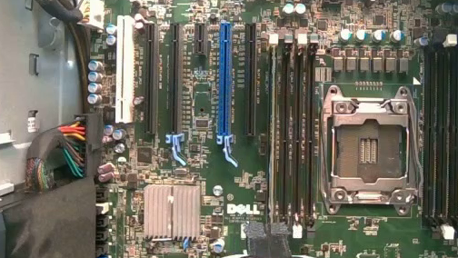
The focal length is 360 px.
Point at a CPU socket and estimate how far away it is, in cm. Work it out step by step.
Pixel: (363, 139)
Edge pixels: (368, 203), (369, 98)
Size in pixels = sqrt((369 - 368)**2 + (203 - 98)**2) = 105 px
Physical size ~ 8.4 cm
Distance = focal length * physical size / size in pixels = 360 * 8.4 / 105 = 28.8 cm
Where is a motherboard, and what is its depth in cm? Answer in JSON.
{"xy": [311, 107], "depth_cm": 29.0}
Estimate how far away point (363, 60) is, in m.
0.28
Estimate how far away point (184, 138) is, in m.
0.30
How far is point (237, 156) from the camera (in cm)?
29.4
